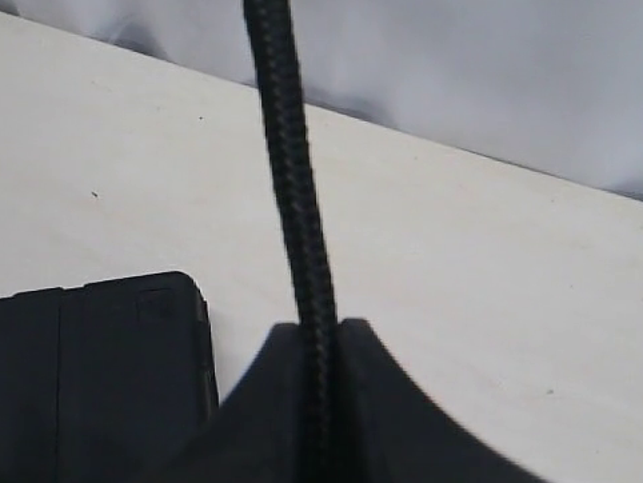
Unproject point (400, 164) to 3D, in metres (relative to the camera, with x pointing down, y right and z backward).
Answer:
(-0.057, 0.059, -0.492)

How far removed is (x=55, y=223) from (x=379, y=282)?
0.22m

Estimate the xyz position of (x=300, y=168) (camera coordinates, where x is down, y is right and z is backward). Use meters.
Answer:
(-0.011, -0.003, -0.103)

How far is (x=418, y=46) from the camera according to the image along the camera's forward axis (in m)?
0.44

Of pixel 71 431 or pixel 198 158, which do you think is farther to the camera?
pixel 198 158

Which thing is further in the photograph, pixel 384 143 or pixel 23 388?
pixel 384 143

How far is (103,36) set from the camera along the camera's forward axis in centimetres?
53.4

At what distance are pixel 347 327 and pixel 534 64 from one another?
355 mm

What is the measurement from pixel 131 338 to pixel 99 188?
0.16 meters

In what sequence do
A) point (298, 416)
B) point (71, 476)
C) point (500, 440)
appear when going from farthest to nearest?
point (500, 440) → point (71, 476) → point (298, 416)

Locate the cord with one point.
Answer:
[284, 123]

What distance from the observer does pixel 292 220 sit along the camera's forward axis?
10.5cm

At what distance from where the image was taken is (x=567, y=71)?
16.32 inches

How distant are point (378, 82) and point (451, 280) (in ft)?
0.50

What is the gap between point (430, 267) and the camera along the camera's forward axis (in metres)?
0.45

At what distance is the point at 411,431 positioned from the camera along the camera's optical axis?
0.260 ft

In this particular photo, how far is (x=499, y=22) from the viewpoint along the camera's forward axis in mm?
399

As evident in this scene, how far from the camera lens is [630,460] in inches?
15.96
